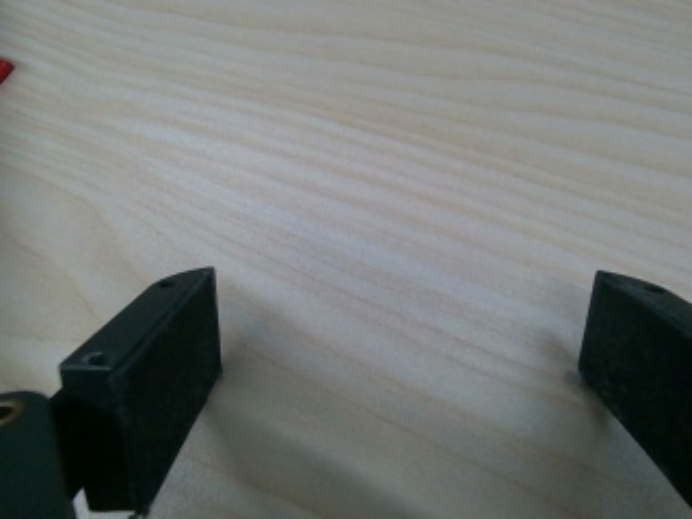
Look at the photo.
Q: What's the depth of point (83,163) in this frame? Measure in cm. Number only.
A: 13.0
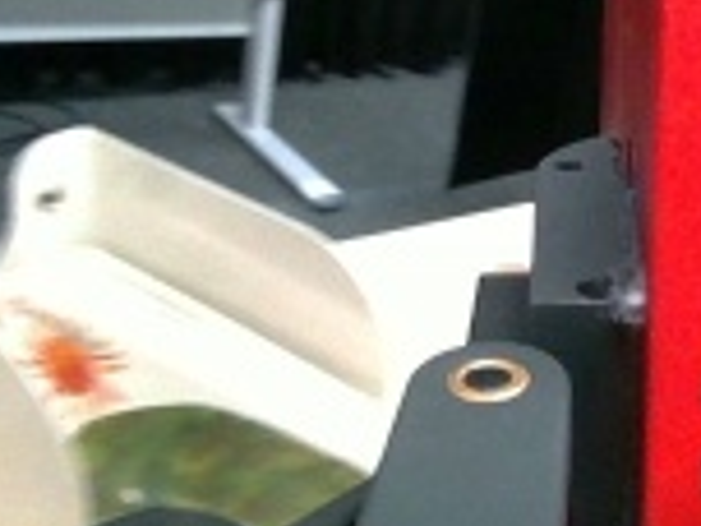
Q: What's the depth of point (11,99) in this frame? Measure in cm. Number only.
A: 234.0
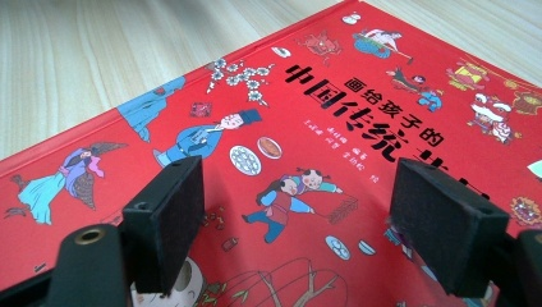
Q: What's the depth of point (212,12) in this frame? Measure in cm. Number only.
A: 20.7
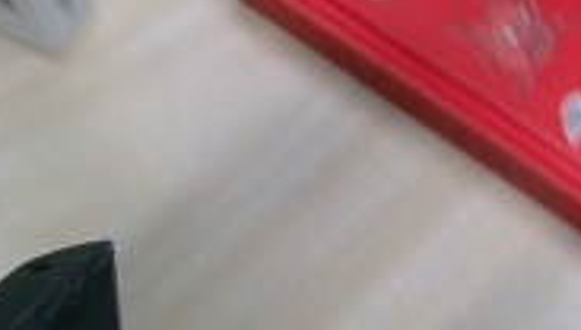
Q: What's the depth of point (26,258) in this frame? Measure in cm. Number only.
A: 14.2
